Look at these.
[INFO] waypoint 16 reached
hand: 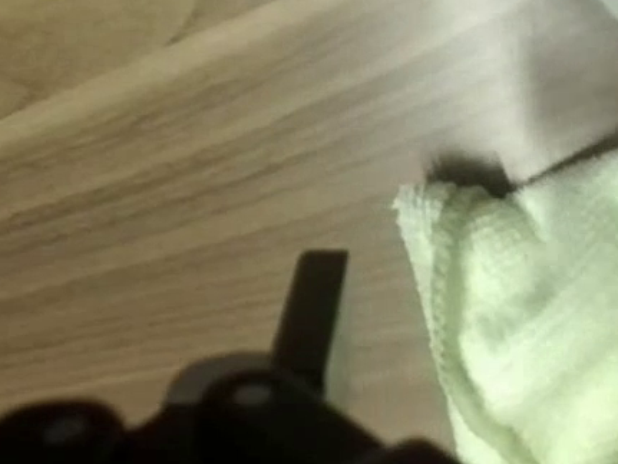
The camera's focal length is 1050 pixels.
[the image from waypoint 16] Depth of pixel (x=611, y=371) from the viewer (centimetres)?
22.2 centimetres
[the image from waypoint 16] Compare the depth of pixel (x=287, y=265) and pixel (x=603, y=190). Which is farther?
Pixel (x=287, y=265)
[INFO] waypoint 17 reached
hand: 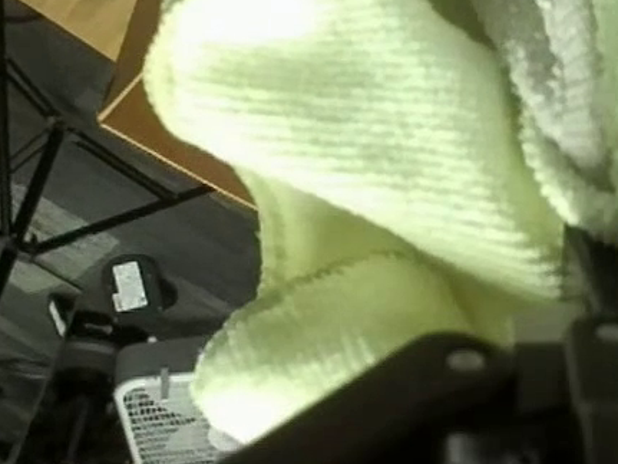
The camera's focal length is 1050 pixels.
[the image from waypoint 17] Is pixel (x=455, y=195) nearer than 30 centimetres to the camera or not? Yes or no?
Yes
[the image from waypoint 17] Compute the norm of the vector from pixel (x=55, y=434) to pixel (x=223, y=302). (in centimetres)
48.0 centimetres
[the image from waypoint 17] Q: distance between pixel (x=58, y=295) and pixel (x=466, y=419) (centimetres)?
248.5 centimetres
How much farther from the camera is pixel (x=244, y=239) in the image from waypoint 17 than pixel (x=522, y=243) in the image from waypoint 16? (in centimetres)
209.4 centimetres
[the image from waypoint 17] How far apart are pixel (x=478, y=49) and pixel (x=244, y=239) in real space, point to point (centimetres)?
216.4 centimetres
